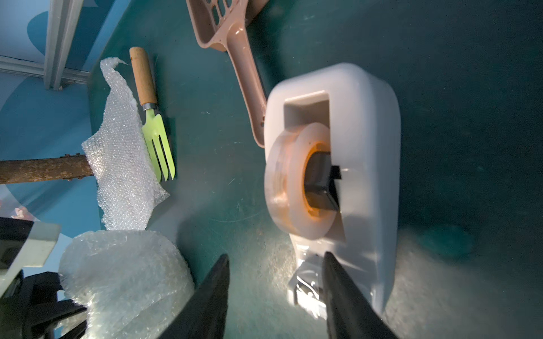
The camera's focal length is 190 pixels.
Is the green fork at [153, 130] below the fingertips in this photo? No.
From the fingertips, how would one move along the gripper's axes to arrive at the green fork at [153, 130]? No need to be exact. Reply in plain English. It's 179 millimeters to the left, 2 millimeters up and 214 millimeters forward.
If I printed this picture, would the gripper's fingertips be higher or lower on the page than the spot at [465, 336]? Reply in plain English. In the picture, the gripper's fingertips appear higher than the spot at [465, 336].
